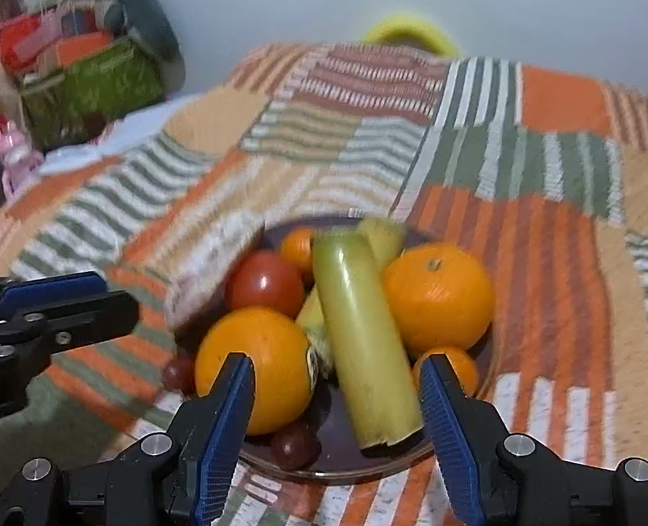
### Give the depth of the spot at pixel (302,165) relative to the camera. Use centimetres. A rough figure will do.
Around 41 cm

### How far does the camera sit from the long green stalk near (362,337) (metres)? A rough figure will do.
Around 0.19 m

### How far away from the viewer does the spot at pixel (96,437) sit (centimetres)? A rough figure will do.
Around 21 cm

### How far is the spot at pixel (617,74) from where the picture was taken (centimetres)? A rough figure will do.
Around 95 cm

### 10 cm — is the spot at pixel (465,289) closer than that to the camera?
No

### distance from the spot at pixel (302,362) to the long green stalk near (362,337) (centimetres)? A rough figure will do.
Around 3 cm

